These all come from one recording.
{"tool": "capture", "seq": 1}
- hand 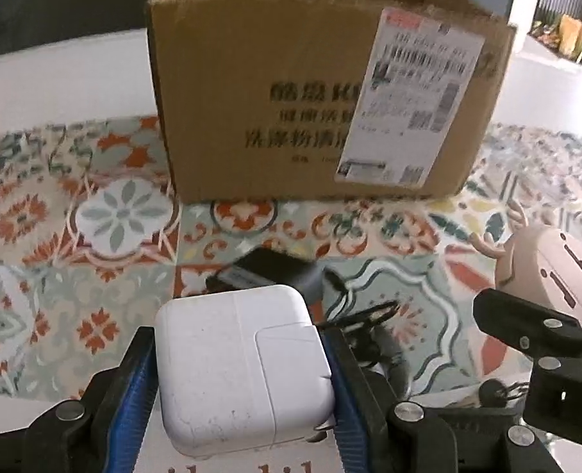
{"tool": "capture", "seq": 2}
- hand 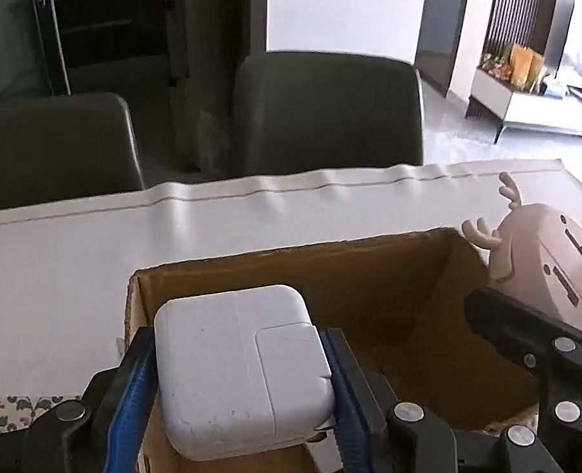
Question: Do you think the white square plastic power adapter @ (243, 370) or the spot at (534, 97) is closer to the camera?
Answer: white square plastic power adapter @ (243, 370)

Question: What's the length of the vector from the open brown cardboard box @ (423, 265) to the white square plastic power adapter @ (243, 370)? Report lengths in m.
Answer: 0.229

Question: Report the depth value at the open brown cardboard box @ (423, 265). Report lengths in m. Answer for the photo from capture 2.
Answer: 0.294

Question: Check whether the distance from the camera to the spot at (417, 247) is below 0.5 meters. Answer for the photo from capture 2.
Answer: yes

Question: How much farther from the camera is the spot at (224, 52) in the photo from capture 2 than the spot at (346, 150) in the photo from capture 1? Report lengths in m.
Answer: 1.124

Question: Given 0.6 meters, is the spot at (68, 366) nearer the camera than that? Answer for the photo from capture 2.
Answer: yes

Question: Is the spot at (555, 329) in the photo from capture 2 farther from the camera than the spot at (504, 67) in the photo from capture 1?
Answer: no

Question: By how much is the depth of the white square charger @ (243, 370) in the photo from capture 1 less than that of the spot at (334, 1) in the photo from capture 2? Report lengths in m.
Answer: 1.078

